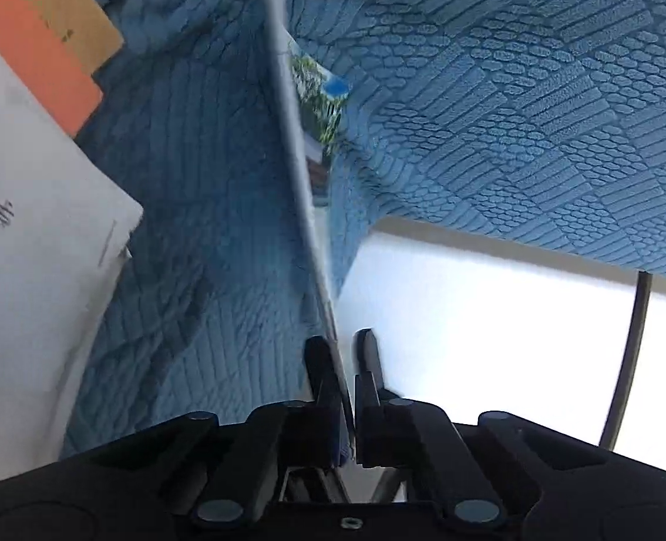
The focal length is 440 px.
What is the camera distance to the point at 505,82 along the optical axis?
0.286 meters

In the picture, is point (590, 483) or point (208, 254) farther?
point (208, 254)

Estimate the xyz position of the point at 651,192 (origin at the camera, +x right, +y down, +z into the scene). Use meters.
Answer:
(0.270, -0.069, 0.304)

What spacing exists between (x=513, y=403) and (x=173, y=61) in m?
0.489

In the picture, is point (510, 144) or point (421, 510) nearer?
point (421, 510)

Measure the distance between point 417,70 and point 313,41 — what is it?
0.351 ft

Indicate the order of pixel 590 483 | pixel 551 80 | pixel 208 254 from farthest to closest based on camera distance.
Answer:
1. pixel 551 80
2. pixel 208 254
3. pixel 590 483

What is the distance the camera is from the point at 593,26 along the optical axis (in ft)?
0.678

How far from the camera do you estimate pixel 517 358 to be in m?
0.493

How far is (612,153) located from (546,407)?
1.022 ft

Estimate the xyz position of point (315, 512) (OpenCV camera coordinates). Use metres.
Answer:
(-0.003, 0.037, 0.061)

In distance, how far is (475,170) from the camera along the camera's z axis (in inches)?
14.79

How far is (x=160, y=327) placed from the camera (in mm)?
175

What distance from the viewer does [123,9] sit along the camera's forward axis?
0.355ft

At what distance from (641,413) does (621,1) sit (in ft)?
1.549

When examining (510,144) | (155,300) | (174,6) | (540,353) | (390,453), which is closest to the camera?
(390,453)

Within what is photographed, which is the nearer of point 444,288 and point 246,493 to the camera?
point 246,493

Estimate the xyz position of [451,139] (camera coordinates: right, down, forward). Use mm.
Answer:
(98, -110, 353)

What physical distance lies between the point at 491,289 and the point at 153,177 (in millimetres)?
464

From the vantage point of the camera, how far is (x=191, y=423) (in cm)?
9.0

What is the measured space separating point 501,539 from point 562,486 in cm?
1.6

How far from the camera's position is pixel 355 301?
22.21 inches

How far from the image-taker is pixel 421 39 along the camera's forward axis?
281mm
